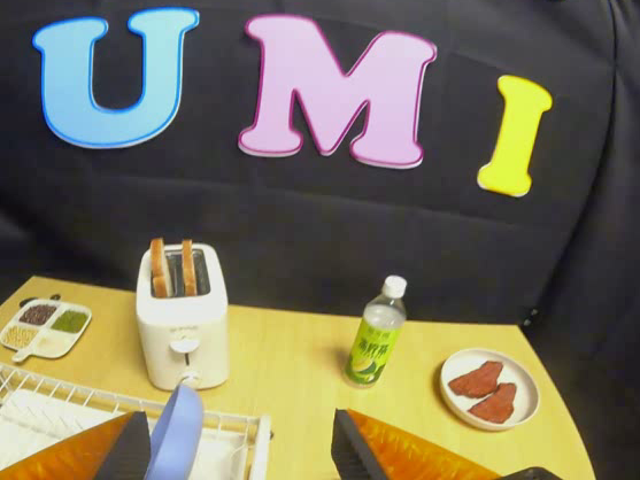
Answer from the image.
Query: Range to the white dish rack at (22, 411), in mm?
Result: 349 mm.
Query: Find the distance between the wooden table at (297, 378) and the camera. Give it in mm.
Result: 560 mm.
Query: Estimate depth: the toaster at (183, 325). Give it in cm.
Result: 43.1 cm.
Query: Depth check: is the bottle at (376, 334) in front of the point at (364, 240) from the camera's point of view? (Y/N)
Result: Y.
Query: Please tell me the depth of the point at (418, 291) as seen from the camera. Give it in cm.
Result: 88.1 cm.
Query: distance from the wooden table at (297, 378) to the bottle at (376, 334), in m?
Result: 0.159 m.
